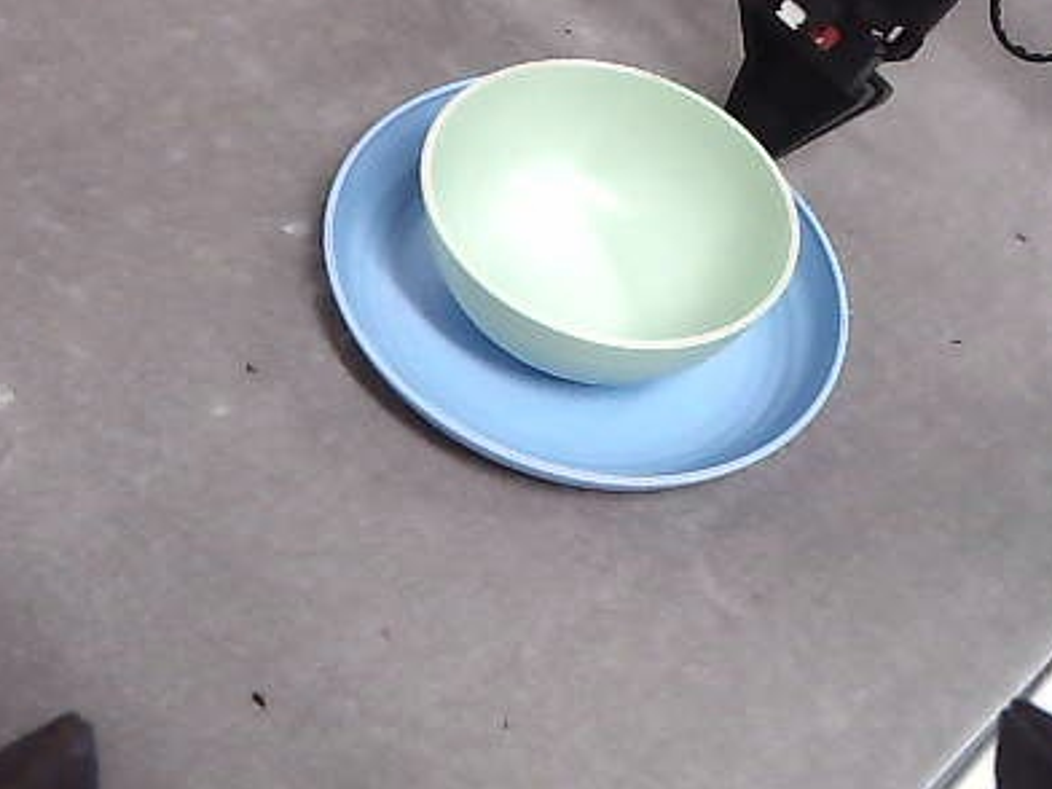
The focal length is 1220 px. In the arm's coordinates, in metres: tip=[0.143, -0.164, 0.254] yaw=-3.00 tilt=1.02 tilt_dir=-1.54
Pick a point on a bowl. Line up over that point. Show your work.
Bowl: pixel (610, 207)
Where the gripper would land: below the picture
Offset right in the picture ~ 0.060 m
Offset up in the picture ~ 0.318 m
Picture right, in the arm's axes = (cos(yaw), sin(yaw)) = (cos(-3.00), sin(-3.00)) = (-0.990, -0.141)
Picture up, in the arm's axes = (-sin(yaw), cos(yaw)) = (0.141, -0.990)
Move = offset right * picture right + offset up * picture up = 0.060 * (-0.990, -0.141) + 0.318 * (0.141, -0.990) = (-0.015, -0.323) m
Goal = tip + move = (0.143, -0.164) + (-0.015, -0.323) = (0.128, -0.487) m
Length of the move = sqrt((-0.015)**2 + (-0.323)**2) = 0.323 m
Lined up before moving (within 0.02 m)? 0.323 >= 0.02, so no
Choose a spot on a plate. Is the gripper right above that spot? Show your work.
Plate: pixel (481, 374)
Where the gripper would land: below the picture
Offset right in the picture ~ 0.013 m
Offset up in the picture ~ 0.233 m
Picture right, in the arm's axes = (cos(yaw), sin(yaw)) = (cos(-3.00), sin(-3.00)) = (-0.990, -0.141)
Picture up, in the arm's axes = (-sin(yaw), cos(yaw)) = (0.141, -0.990)
Move = offset right * picture right + offset up * picture up = 0.013 * (-0.990, -0.141) + 0.233 * (0.141, -0.990) = (0.020, -0.233) m
Goal = tip + move = (0.143, -0.164) + (0.020, -0.233) = (0.163, -0.397) m
Length of the move = sqrt(0.020**2 + (-0.233)**2) = 0.234 m
Lined up (within 0.02 m)? 0.234 >= 0.02, so no
